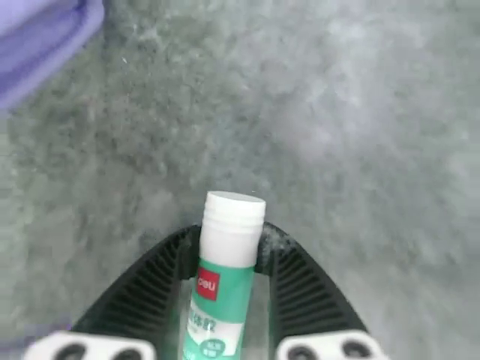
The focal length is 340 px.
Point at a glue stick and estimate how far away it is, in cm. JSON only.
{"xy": [232, 223], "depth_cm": 11.3}
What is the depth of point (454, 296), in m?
0.14
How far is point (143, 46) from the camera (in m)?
0.13
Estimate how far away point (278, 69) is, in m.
0.13
